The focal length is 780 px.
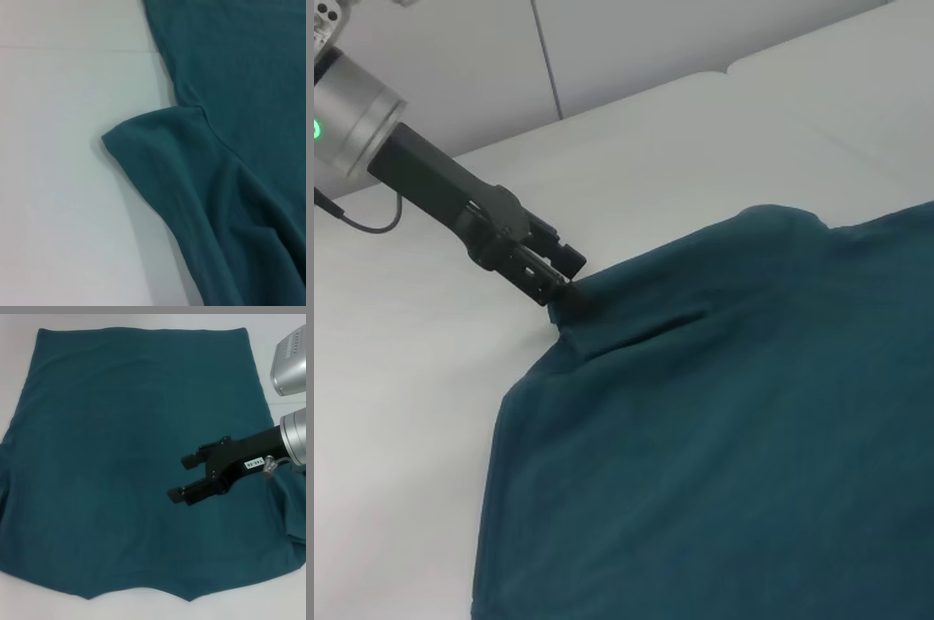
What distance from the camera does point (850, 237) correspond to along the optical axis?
0.52 meters

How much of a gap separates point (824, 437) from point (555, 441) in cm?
14.5

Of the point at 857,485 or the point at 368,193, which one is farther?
the point at 368,193

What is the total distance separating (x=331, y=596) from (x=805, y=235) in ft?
1.16

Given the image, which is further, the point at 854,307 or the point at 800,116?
the point at 800,116

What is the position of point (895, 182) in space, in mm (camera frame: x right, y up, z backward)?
(198, 93, -574)

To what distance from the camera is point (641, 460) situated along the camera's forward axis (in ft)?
1.37

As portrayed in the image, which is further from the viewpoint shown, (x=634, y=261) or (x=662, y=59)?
(x=662, y=59)

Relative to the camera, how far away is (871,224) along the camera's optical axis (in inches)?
20.83

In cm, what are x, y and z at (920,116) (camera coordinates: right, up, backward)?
(24.0, 15.7, -63.9)

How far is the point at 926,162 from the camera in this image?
0.59 metres

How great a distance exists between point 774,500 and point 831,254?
19.6 centimetres

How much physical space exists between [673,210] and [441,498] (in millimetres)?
286

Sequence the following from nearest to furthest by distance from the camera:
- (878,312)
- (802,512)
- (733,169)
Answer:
(802,512)
(878,312)
(733,169)

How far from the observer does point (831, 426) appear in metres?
0.41

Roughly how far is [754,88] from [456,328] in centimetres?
38.4

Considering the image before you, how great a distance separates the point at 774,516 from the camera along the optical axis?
375 mm

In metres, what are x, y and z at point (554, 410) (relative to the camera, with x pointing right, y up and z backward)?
(-0.040, -0.058, -0.451)

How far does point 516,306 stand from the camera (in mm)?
548

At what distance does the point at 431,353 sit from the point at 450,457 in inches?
3.93

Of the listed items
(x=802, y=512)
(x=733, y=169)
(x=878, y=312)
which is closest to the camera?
(x=802, y=512)

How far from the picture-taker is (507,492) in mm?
418

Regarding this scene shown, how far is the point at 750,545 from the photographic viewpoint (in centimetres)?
36.5
